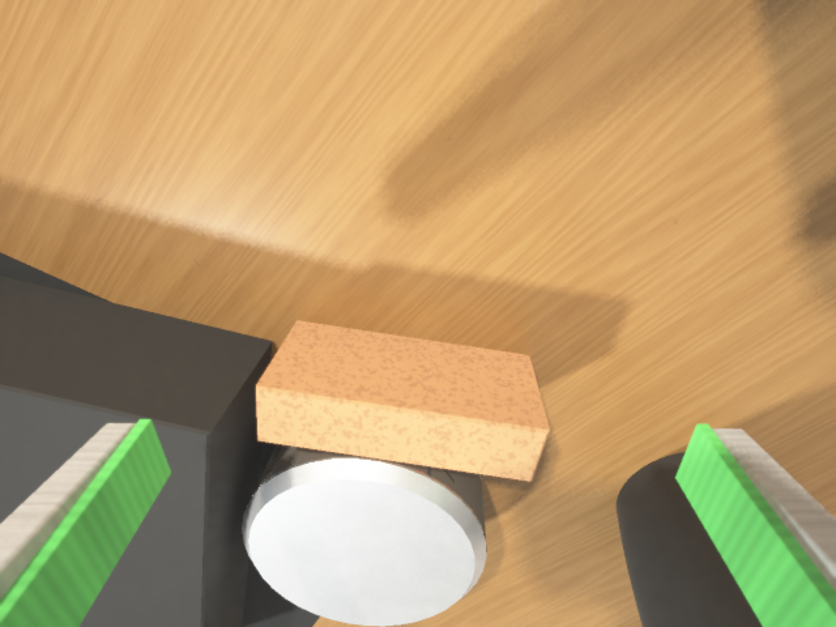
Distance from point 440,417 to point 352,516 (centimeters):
5.2
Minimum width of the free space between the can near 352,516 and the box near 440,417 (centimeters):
0.7
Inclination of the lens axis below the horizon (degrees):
62
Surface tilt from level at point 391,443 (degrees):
0
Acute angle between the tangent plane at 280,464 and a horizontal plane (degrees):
90
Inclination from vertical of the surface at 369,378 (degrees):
0
